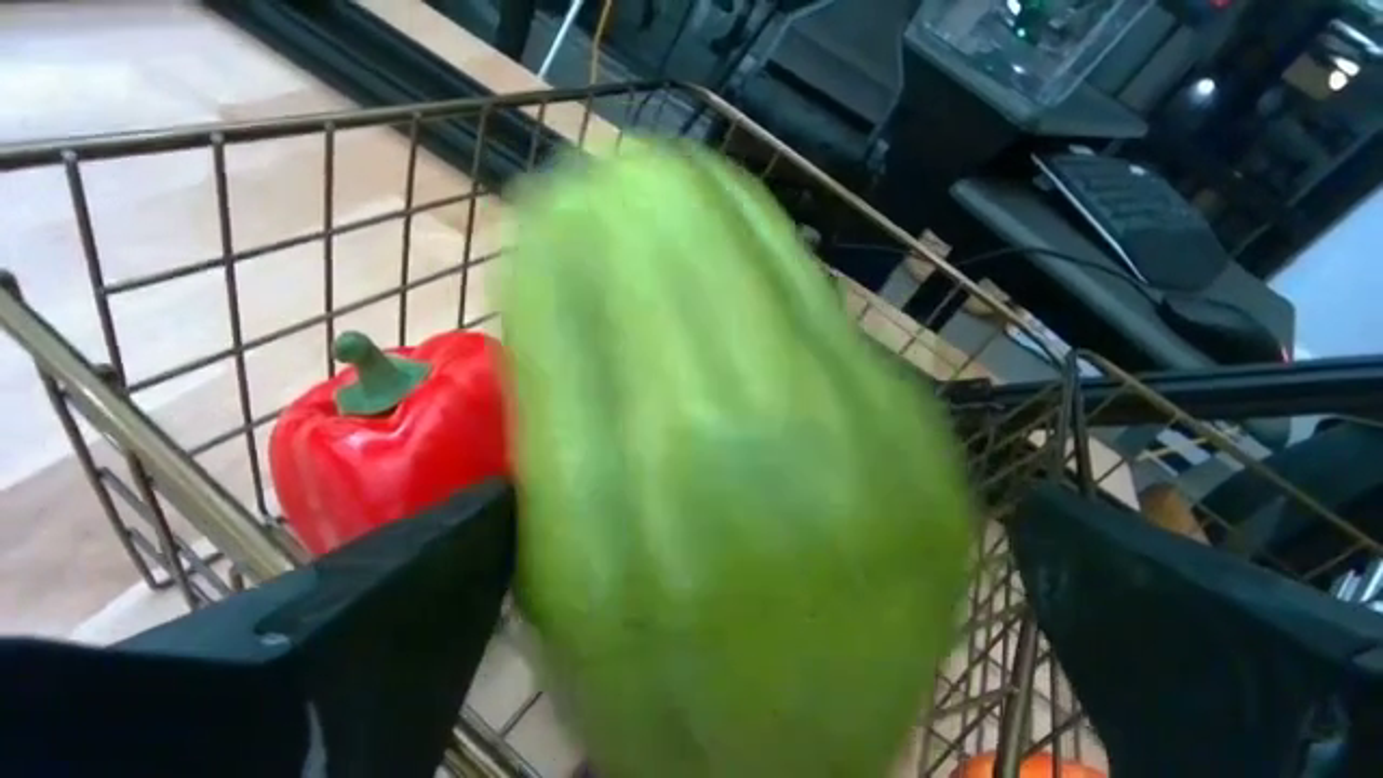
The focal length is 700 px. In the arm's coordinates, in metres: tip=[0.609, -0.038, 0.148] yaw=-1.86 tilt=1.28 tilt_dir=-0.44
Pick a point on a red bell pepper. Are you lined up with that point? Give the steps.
Red bell pepper: at (385, 439)
Spot straight below the gripper: (762, 517)
Gap right in the picture ≈ -0.064 m
Gap up in the picture ≈ 0.054 m
Picture right, in the arm's axes = (cos(yaw), sin(yaw)) = (cos(-1.86), sin(-1.86)) = (-0.285, -0.958)
Picture up, in the arm's axes = (-sin(yaw), cos(yaw)) = (0.958, -0.285)
Move = gap right × picture right + gap up × picture up = -0.064 × (-0.285, -0.958) + 0.054 × (0.958, -0.285) = (0.070, 0.046) m
New position = tip + move = (0.609, -0.038) + (0.070, 0.046) = (0.679, 0.008) m
Length of the move = √(0.070² + 0.046²) = 0.084 m
Lined up (within 0.02 m)? 0.084 ≥ 0.02, so no
